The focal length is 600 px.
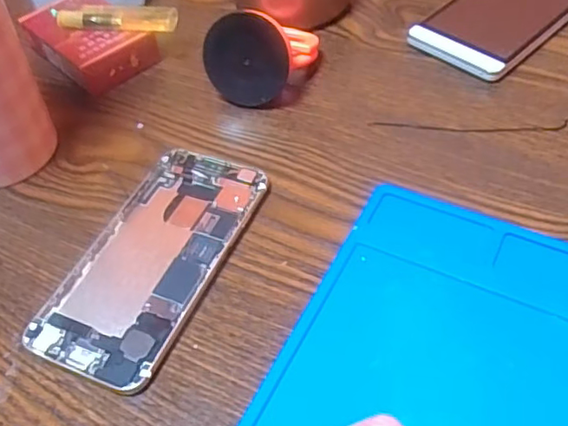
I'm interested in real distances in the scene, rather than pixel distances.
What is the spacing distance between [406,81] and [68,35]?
226 millimetres

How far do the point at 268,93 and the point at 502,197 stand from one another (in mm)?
150

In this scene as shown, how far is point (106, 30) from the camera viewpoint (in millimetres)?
402

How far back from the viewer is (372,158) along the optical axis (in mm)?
339

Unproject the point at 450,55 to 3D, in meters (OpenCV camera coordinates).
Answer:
(0.108, -0.102, 0.386)

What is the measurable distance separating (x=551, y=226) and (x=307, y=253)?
125 mm

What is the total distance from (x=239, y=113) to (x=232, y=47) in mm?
40

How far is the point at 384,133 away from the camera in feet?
1.155

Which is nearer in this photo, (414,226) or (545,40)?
(414,226)

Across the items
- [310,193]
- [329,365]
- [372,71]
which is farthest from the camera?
[372,71]

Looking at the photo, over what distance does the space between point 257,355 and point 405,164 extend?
5.49 inches

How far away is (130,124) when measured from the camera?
14.67 inches

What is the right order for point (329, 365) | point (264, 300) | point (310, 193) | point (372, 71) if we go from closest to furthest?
point (329, 365), point (264, 300), point (310, 193), point (372, 71)

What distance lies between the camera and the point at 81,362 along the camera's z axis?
0.265 meters

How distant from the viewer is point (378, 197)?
0.316 meters

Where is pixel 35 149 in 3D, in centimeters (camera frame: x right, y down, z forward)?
(-14.2, -3.6, 34.3)

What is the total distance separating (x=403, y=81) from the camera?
0.382 m

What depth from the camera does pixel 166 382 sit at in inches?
10.22

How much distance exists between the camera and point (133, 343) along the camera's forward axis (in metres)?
0.268

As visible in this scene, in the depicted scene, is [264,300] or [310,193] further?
[310,193]

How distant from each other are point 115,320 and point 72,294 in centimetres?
3.1

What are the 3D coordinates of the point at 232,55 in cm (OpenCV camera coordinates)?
(-3.1, -9.5, 36.1)
